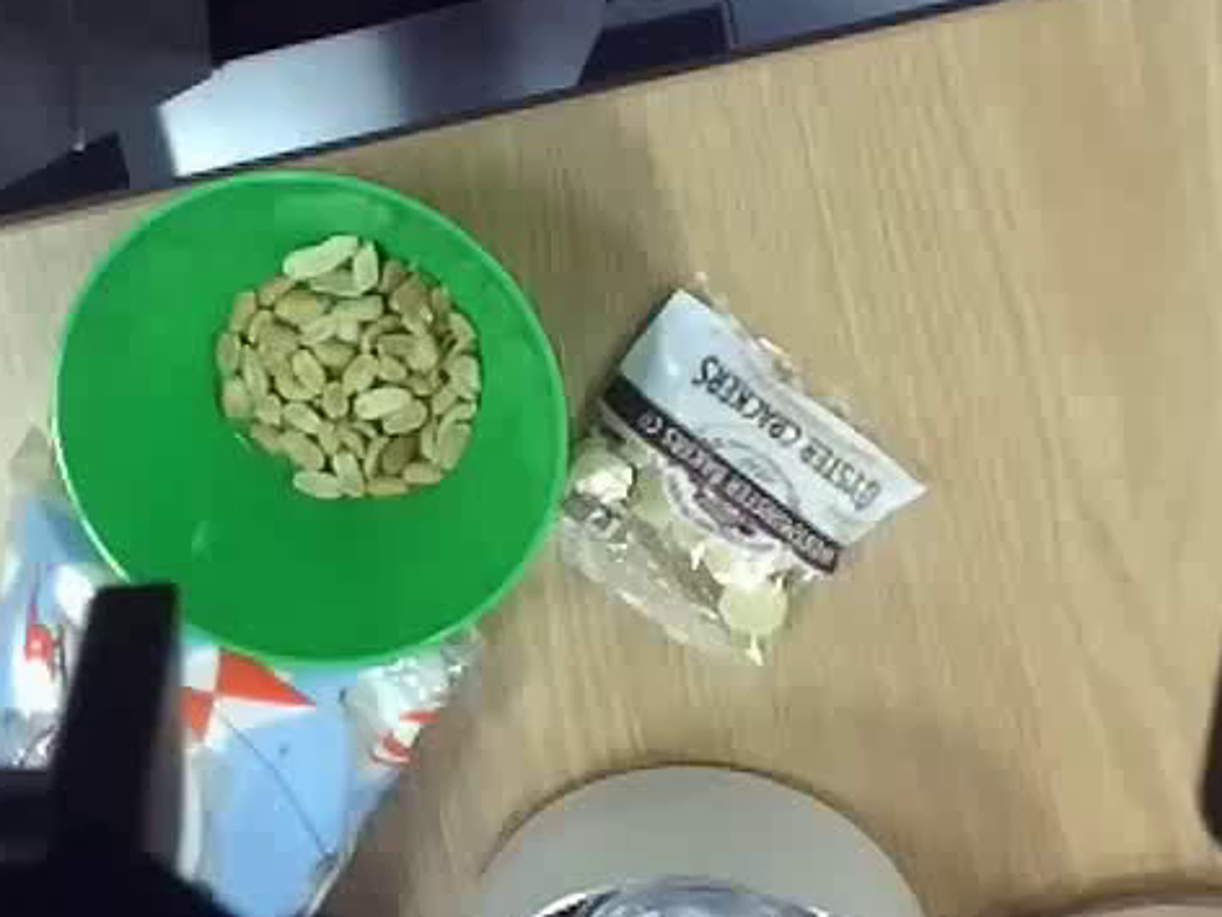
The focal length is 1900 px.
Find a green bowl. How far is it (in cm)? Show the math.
Position in the image: (327, 581)
Opposite edges: (105, 261), (521, 573)
Size in the image = √((521 - 105)² + (573 - 261)²) = 520 px
Real size ≈ 15.9 cm
Distance = focal length × real size / size in the image = 1900 × 15.9 / 520 = 58.1 cm
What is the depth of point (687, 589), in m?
0.62
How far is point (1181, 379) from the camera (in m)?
0.58
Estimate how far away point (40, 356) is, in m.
0.65
